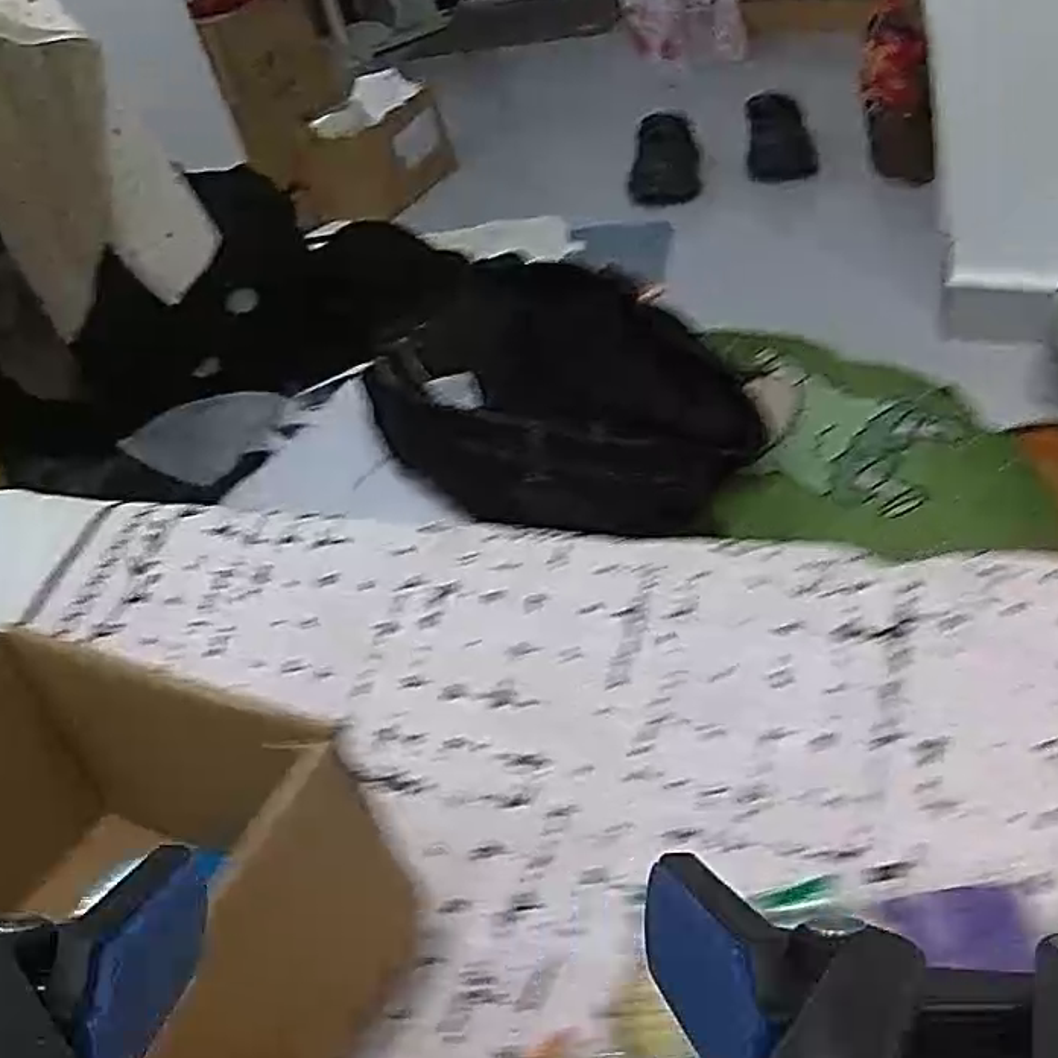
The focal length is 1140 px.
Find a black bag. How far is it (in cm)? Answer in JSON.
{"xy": [555, 402], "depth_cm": 106.1}
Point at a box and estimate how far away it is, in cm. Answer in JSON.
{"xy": [49, 765], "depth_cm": 40.3}
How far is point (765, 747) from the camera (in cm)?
36.4
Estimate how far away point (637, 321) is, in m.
1.12
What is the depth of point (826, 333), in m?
1.32
